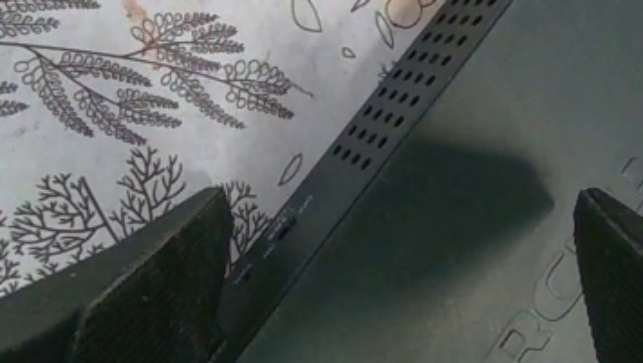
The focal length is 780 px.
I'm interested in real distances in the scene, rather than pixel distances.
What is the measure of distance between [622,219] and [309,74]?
2.67 inches

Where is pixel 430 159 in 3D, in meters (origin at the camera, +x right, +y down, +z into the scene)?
(0.020, -0.004, 0.140)

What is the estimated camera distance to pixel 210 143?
154mm

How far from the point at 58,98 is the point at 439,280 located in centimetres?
7.6

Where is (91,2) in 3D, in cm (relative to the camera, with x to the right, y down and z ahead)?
(-4.1, -3.2, 14.2)

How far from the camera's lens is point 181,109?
0.151 meters

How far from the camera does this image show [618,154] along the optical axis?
0.504 ft

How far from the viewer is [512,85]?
0.468ft

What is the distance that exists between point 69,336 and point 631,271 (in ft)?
0.244

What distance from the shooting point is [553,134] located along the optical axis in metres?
0.147

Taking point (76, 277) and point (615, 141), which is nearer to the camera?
point (76, 277)

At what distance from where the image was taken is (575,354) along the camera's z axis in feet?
0.522

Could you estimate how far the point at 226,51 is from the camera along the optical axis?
151 mm

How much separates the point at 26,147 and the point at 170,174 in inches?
1.00

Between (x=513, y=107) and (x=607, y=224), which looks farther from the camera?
(x=513, y=107)

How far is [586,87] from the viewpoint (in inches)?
5.82

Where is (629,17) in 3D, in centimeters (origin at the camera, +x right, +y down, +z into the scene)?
(6.2, -3.3, 14.8)

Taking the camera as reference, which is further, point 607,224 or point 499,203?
point 499,203

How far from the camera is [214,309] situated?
0.473 feet

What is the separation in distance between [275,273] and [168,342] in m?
0.030

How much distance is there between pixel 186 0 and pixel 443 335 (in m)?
0.079
